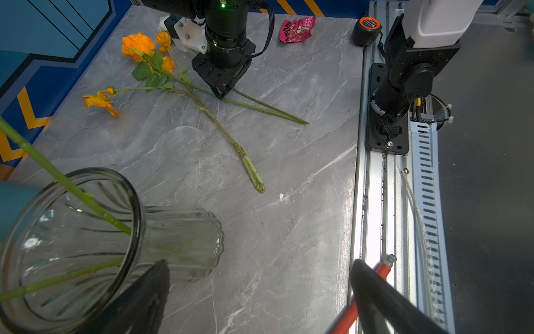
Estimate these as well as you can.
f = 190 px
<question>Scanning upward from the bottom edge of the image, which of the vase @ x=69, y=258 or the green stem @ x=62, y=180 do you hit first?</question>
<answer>the vase</answer>
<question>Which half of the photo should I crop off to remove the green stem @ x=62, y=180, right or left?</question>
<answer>left</answer>
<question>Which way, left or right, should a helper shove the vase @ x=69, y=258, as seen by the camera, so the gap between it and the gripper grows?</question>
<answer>left</answer>
